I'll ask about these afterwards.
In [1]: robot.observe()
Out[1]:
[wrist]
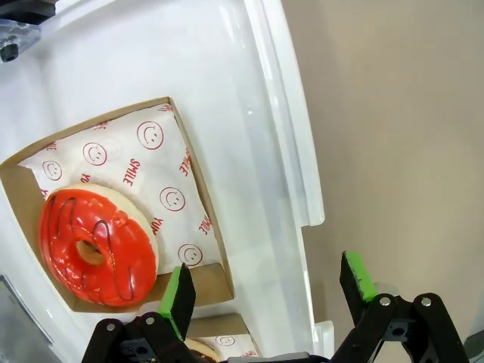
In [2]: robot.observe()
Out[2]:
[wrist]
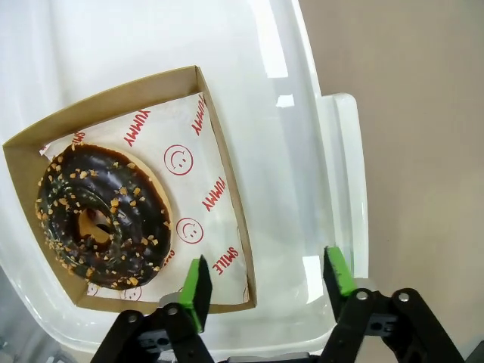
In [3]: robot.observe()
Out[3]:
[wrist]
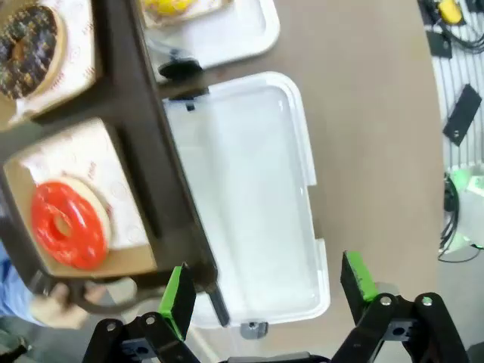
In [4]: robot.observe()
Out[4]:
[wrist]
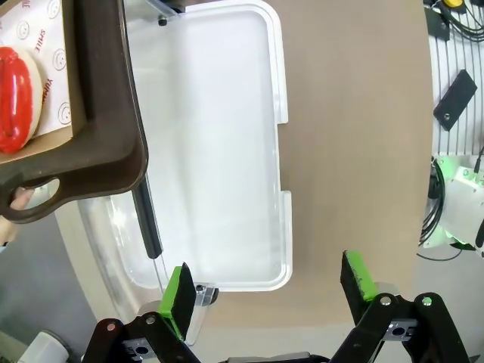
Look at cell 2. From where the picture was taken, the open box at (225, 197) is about 6.1 inches away.
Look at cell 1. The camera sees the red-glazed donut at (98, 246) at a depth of 6.0 inches.
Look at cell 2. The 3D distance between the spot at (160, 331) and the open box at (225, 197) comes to 3.3 inches.
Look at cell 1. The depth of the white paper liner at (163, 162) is 6.6 inches.
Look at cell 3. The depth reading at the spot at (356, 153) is 16.3 inches.
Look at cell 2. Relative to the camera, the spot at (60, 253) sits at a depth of 5.6 inches.
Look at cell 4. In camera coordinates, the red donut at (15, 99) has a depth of 5.8 inches.
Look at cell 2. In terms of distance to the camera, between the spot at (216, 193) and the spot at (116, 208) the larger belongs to the spot at (216, 193).
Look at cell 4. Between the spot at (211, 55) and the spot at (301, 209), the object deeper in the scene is the spot at (301, 209).
